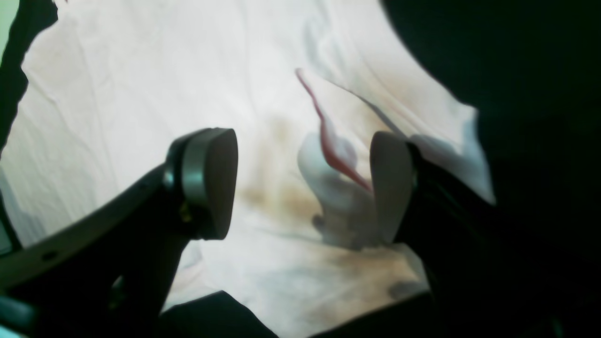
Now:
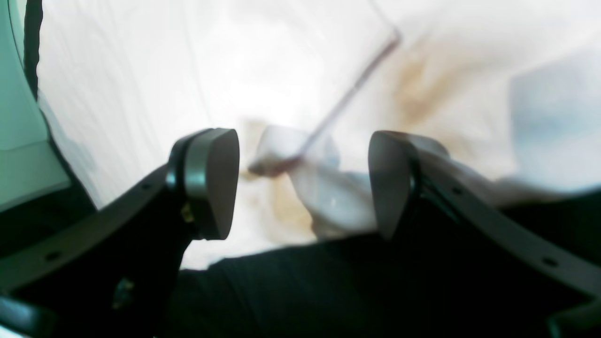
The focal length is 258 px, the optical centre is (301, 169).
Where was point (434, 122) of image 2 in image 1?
[294, 231]
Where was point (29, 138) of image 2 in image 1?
out of view
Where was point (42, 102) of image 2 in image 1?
out of view
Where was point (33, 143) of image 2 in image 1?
out of view
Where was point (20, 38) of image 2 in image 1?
out of view
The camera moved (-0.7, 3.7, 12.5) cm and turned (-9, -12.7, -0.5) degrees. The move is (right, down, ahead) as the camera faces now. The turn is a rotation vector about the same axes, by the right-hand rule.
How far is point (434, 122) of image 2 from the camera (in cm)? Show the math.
In image 1: (294, 231)
Lens distortion: small
Corrected for the turn = (294, 231) rotated by (9, 12.7, 0.5) degrees = (351, 190)
Shift in x = 351 − 434 = -83 px
Pixels from centre = 351 − 301 = 50 px
Depth = (focal length × move right − pixels from centre × move ahead) / shift = (258 × (-0.7) − 50 × 12.5) / (-83) = (-180.6 − 625) / (-83) = -805.6 / (-83) = 9.7 cm
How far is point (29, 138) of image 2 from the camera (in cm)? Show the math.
In image 1: out of view, so can't triangulate
Depth by eye ≈ 53.3 cm
